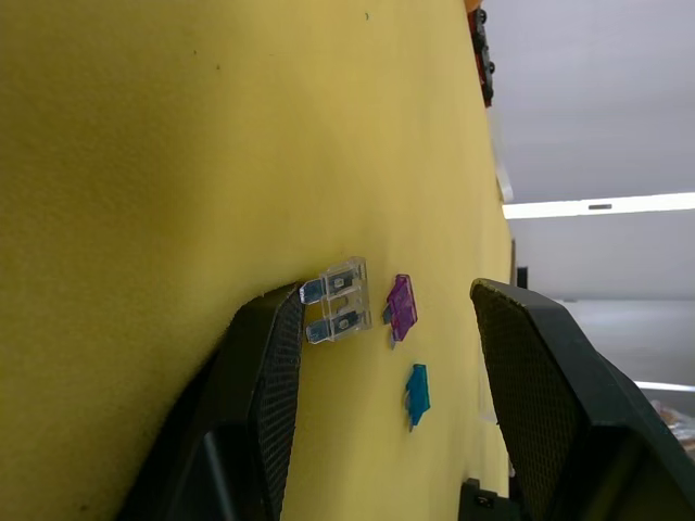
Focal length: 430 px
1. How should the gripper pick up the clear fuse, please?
Close the fingers gently on its plastic body, taking care not to bend the metal prongs.
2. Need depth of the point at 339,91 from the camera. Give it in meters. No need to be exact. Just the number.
0.12
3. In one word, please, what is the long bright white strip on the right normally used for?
Lighting
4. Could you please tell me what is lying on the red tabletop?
The surface is actually yellow, and some small blade fuses are lying on it.
